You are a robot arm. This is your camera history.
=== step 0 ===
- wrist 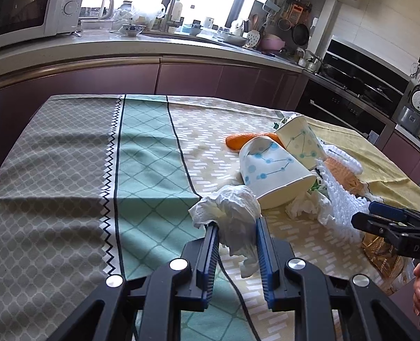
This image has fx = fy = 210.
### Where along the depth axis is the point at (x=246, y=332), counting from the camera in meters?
0.124

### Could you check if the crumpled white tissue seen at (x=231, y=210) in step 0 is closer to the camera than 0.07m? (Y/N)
N

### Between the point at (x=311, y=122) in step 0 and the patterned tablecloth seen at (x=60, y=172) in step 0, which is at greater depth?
point at (x=311, y=122) in step 0

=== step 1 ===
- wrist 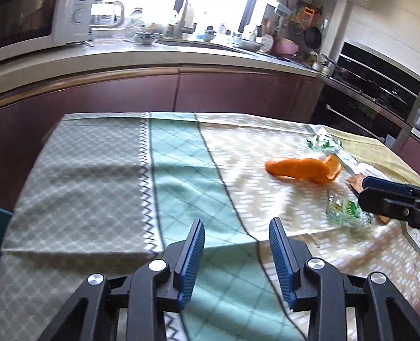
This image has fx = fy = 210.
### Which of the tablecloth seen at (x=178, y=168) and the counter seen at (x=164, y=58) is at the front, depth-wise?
tablecloth

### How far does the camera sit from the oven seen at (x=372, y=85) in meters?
1.288

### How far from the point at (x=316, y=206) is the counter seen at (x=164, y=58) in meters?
0.555

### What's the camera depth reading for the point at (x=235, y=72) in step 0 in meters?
0.963

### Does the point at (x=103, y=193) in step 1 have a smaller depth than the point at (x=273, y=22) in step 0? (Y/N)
Y

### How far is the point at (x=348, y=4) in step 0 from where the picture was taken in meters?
1.351

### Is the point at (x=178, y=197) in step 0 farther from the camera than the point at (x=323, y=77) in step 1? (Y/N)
N

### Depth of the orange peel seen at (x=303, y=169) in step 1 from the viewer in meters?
0.288

